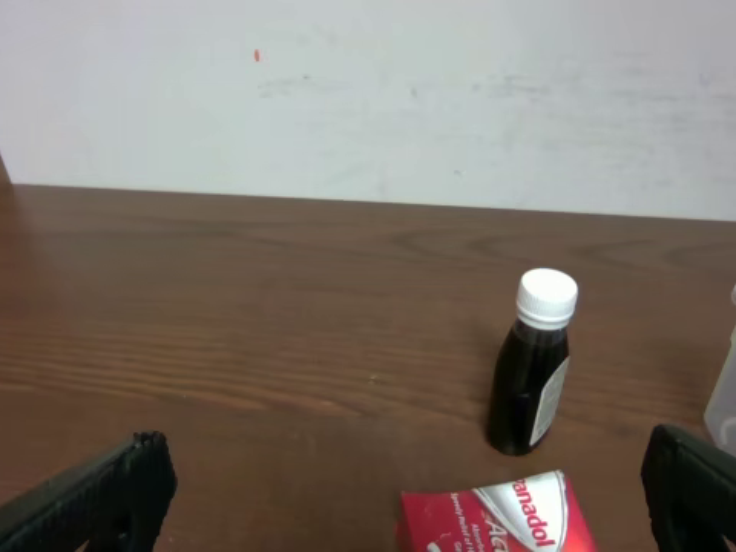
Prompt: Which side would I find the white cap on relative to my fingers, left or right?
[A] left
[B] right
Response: B

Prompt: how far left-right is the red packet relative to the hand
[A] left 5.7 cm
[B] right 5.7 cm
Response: B

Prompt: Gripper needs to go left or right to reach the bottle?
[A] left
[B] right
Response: B

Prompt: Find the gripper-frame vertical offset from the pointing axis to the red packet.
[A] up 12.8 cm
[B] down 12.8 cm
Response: B

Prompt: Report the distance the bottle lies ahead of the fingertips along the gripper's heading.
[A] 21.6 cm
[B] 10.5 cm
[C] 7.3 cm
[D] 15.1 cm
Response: D

